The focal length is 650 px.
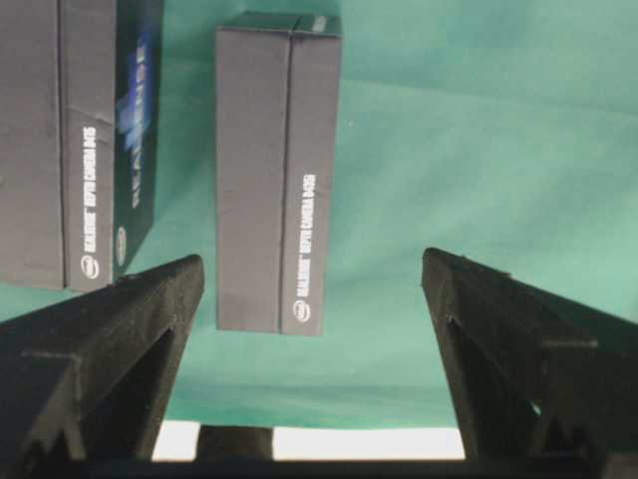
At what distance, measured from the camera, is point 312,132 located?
0.912 ft

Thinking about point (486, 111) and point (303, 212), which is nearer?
point (303, 212)

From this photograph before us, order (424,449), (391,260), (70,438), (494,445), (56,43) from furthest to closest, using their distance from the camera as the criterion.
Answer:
(424,449)
(391,260)
(56,43)
(494,445)
(70,438)

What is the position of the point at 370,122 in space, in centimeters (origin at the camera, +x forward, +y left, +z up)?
(36.8, -3.1, 7.1)

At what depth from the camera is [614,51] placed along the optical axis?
1.154 feet

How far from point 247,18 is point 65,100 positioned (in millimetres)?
93

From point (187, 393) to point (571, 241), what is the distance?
0.892 feet

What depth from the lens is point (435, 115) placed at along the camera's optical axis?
1.203ft

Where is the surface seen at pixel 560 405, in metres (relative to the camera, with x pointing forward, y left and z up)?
(0.092, -0.035, -0.022)

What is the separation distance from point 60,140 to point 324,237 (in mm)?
124

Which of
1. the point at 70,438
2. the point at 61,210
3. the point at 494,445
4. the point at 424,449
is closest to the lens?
the point at 70,438

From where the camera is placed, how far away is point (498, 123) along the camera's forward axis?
368mm

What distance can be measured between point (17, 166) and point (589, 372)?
10.55 inches

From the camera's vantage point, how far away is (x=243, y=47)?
0.26 metres

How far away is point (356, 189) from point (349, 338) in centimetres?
10.3

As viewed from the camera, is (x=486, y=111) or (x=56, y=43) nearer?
(x=56, y=43)

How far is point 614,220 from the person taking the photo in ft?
1.28

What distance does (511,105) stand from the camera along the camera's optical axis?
14.33 inches

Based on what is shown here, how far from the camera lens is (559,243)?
1.301ft

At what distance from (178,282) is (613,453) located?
95 millimetres

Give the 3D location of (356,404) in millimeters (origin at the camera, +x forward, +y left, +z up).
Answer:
(447, -29, -108)

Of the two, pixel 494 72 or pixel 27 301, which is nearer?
pixel 494 72

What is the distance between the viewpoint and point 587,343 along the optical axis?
3.73 inches
